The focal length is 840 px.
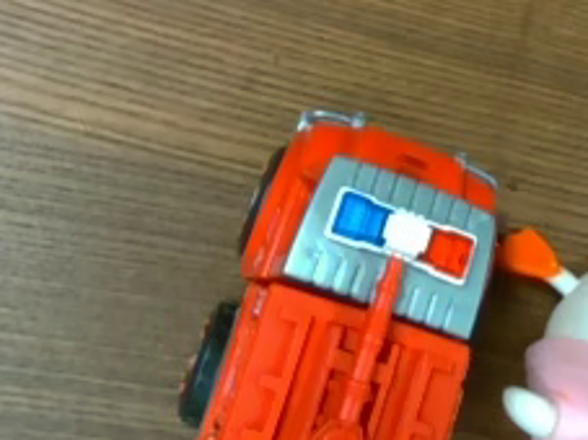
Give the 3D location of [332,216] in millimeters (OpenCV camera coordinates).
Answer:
(8, -1, 169)

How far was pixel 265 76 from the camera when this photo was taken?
245 millimetres

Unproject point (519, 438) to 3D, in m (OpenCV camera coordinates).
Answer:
(0.065, 0.064, 0.235)

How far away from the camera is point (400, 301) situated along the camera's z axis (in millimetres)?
169

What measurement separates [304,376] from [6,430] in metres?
0.10

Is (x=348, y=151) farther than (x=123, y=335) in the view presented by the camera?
No

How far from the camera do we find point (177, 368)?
0.23m

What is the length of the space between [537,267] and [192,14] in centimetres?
12.0

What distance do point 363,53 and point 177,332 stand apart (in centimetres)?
9.6

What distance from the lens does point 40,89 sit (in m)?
0.24

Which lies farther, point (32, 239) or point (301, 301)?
point (32, 239)

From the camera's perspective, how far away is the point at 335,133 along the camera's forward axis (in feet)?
0.66

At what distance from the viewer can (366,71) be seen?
24.7 cm

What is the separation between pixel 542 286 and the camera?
0.794ft

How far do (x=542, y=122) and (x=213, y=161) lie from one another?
0.10 m

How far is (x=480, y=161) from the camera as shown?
246 mm

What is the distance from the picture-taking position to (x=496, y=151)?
9.72 inches

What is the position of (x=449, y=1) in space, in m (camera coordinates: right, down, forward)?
(0.047, -0.066, 0.253)

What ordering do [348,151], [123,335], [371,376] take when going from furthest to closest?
1. [123,335]
2. [348,151]
3. [371,376]

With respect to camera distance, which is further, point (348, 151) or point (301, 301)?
point (348, 151)

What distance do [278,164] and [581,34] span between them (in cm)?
11.2

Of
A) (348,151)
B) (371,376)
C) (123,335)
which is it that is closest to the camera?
(371,376)

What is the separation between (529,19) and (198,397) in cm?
15.0
